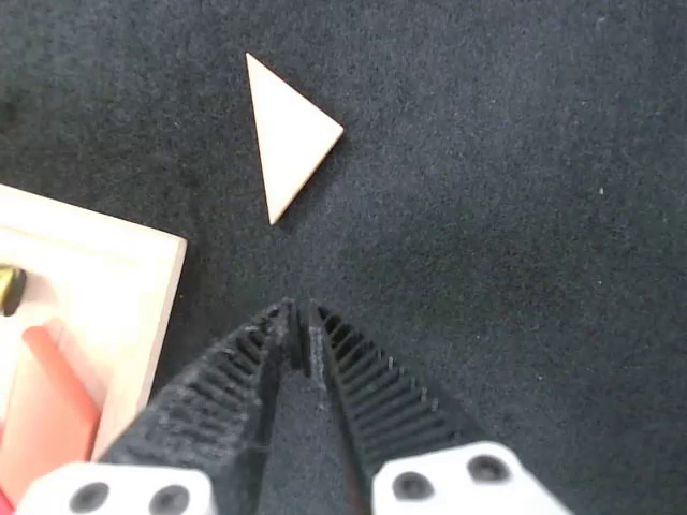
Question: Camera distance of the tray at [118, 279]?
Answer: ~15.0cm

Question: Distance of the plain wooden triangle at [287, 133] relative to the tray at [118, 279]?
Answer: ~6.8cm

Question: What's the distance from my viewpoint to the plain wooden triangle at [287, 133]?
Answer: ~13.9cm

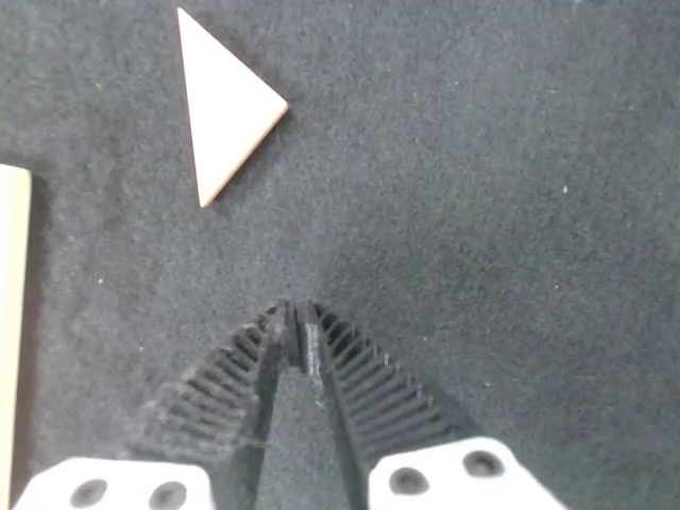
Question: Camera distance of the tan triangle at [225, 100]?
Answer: ~12.1cm

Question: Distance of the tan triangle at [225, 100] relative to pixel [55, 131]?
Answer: ~4.7cm

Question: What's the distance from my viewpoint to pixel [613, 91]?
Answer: ~13.1cm

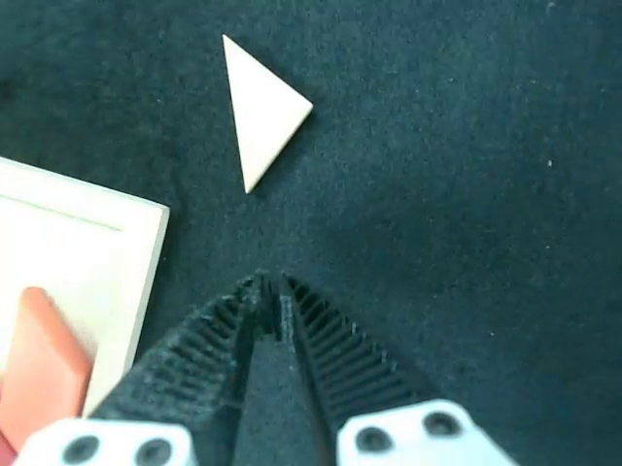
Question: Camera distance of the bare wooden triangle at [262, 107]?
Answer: ~13.6cm

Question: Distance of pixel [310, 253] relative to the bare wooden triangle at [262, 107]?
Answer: ~5.0cm

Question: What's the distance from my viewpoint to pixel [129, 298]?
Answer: ~15.0cm

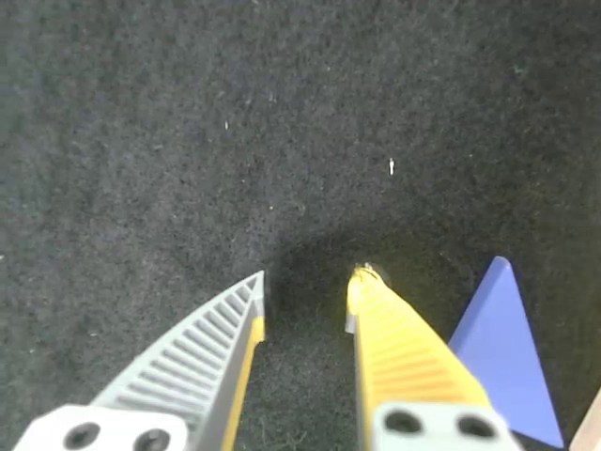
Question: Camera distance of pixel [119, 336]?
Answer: ~13.4cm

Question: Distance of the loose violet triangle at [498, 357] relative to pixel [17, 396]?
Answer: ~15.3cm

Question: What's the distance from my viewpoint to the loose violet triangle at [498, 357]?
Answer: ~13.1cm

